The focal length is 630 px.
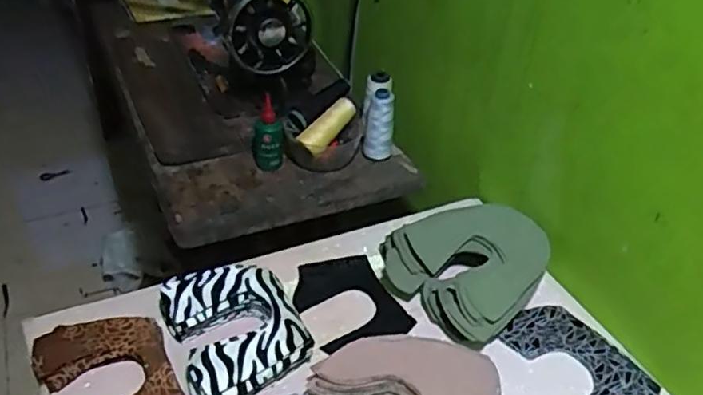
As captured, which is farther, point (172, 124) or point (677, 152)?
point (172, 124)

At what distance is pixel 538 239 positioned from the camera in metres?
0.748

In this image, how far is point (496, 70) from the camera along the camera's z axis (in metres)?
0.821

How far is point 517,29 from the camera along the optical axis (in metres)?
0.759

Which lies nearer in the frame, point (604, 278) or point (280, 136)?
point (604, 278)

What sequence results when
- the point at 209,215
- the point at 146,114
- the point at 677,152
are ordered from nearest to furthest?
the point at 677,152, the point at 209,215, the point at 146,114

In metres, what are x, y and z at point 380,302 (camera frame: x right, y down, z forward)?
(0.035, 0.126, 0.752)

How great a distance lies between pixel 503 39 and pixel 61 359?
631 mm

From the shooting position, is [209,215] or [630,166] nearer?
[630,166]

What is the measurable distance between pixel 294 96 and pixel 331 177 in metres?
0.183

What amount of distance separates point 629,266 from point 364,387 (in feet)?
1.034

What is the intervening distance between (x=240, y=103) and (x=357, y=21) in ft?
0.822

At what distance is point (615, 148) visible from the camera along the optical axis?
681 millimetres

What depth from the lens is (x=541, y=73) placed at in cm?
74.4

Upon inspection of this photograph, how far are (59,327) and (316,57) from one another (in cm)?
56.0

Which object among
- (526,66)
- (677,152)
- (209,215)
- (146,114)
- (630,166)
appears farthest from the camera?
(146,114)

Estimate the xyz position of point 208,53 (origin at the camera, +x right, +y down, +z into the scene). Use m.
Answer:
(-0.278, -0.279, 1.222)

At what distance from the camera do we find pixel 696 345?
0.630m

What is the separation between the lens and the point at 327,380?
2.081 feet

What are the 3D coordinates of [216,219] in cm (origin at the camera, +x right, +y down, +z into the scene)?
(-18.5, 3.0, 86.1)

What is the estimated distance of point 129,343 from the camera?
67.6 centimetres

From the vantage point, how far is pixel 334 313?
0.744 meters

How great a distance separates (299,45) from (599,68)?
0.481m
